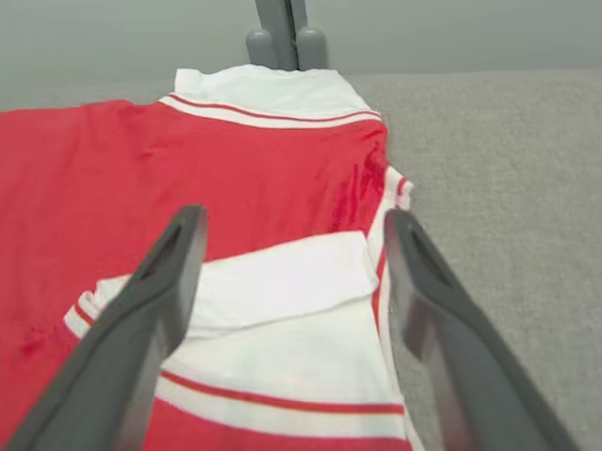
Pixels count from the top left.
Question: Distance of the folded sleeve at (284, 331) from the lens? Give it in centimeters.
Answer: 19.9

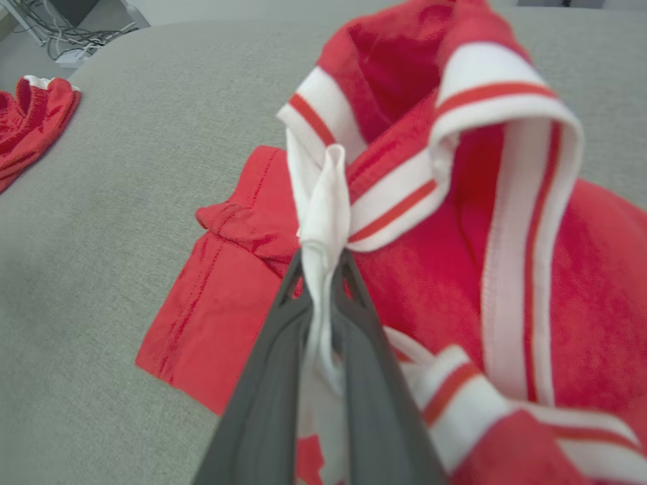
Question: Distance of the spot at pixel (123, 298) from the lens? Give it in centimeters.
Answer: 22.6

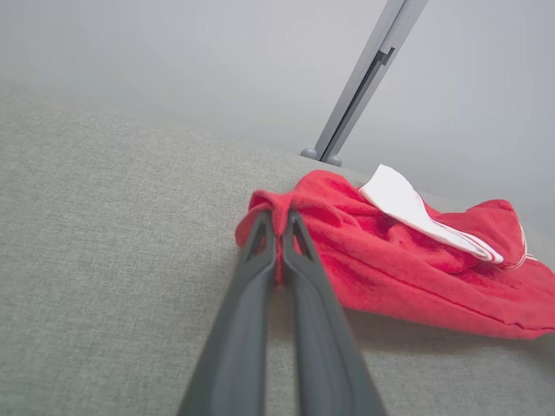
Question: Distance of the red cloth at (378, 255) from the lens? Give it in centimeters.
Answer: 17.3

